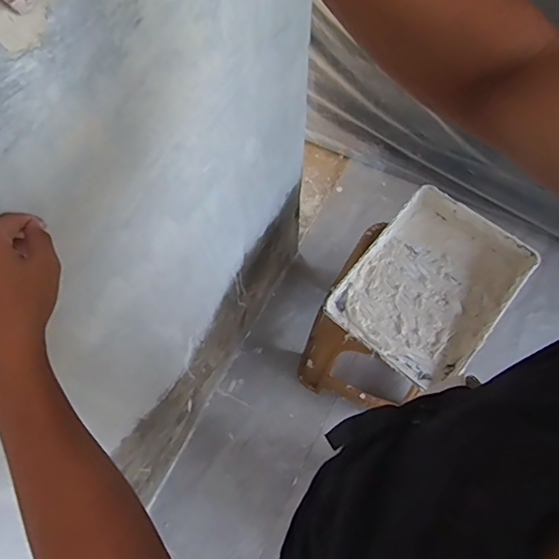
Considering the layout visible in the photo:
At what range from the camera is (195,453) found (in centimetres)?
130.7

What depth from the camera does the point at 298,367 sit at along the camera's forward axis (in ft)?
4.454

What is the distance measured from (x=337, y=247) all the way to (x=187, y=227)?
84.9 cm

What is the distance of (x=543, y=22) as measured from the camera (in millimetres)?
291

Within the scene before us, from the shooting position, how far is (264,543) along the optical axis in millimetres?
1212

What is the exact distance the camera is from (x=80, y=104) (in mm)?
433

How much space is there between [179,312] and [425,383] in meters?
0.466

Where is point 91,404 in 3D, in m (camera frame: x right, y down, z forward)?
(-0.285, 0.190, 0.757)

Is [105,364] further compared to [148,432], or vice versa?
[148,432]

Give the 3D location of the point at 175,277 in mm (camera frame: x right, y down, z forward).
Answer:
(-166, -3, 794)

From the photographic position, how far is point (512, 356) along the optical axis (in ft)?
4.428

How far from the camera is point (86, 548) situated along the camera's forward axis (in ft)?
1.026

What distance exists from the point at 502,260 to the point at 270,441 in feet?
2.414

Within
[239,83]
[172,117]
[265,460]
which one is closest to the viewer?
[172,117]

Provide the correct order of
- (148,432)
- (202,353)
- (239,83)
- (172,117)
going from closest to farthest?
(172,117) → (239,83) → (148,432) → (202,353)

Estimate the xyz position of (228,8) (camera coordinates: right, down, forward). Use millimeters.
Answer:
(-59, -311, 573)

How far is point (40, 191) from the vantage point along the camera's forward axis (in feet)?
1.430

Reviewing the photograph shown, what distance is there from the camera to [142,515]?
1.140 feet

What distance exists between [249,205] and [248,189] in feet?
0.180

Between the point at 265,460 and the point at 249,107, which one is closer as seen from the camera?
the point at 249,107

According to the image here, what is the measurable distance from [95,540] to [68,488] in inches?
1.45

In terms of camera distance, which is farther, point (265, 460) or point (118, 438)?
point (265, 460)

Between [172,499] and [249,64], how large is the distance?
41.34 inches
